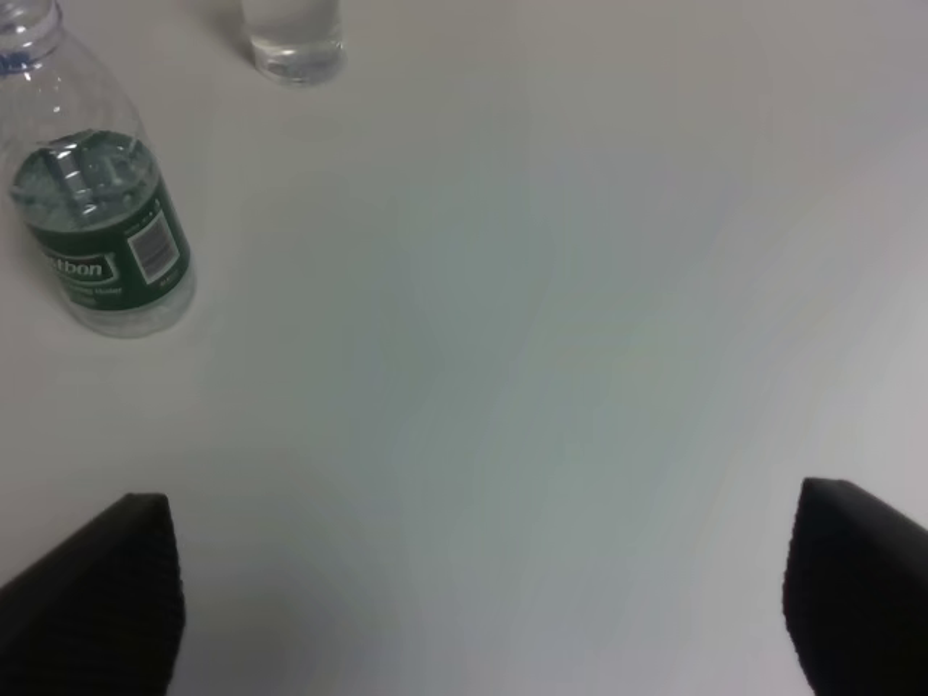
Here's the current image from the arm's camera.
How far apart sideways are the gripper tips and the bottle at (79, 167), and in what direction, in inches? For the bottle at (79, 167): 5.4 in left.
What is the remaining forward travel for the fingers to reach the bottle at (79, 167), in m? The bottle at (79, 167) is 0.234 m ahead.
